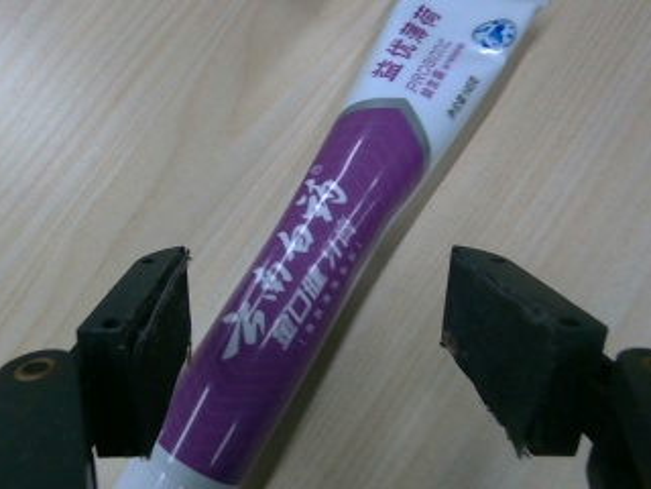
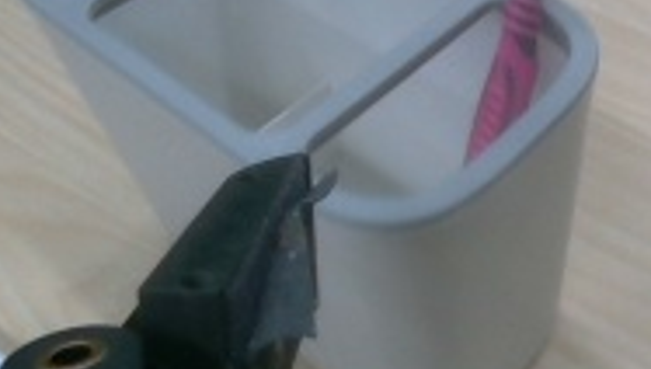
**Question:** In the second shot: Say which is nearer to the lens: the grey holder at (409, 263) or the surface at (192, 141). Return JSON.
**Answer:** {"estimate": "grey holder at (409, 263)"}

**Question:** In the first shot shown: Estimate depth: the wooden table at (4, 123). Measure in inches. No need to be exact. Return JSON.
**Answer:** {"estimate_in": 7}

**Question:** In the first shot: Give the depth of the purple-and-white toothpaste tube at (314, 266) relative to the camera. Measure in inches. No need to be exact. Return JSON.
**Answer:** {"estimate_in": 4}

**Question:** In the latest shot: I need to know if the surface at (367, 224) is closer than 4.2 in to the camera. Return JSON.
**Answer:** {"estimate": false}

